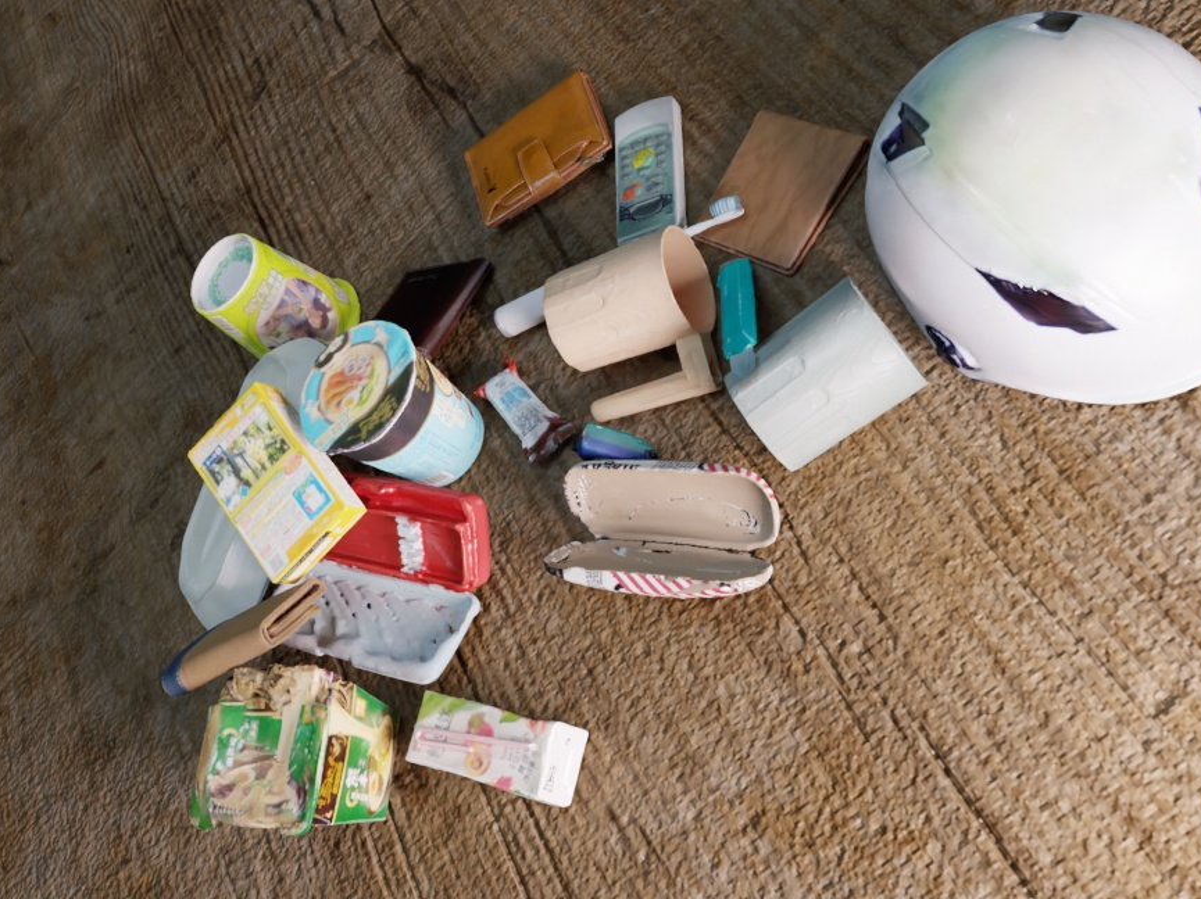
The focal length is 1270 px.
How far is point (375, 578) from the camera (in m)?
0.959
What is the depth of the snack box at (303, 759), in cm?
92.1
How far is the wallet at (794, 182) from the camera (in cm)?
95.0
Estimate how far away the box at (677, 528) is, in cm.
85.5
